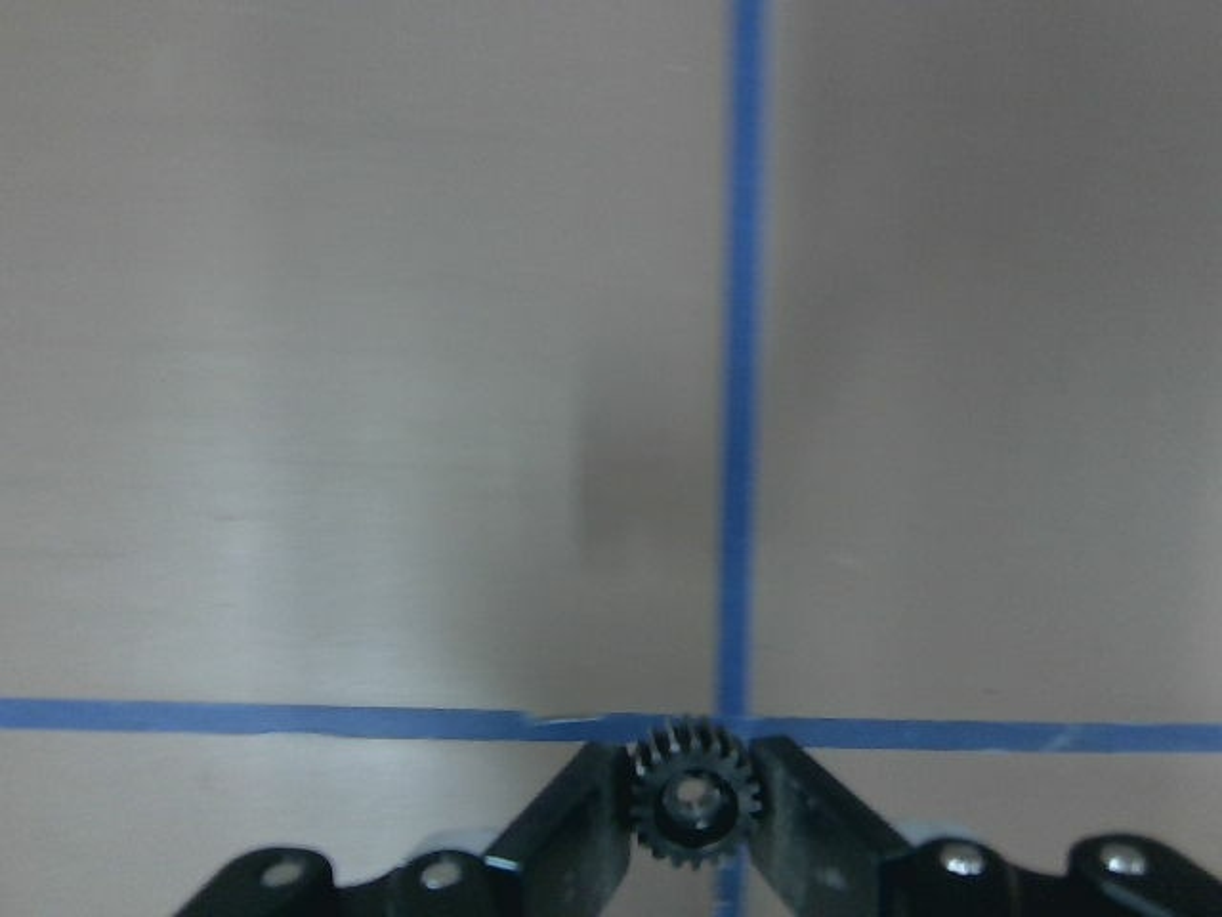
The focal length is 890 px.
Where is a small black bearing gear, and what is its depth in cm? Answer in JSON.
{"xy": [690, 765], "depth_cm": 14.3}
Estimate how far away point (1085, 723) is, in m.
0.28
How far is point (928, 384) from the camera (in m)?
0.26
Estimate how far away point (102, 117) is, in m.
0.24
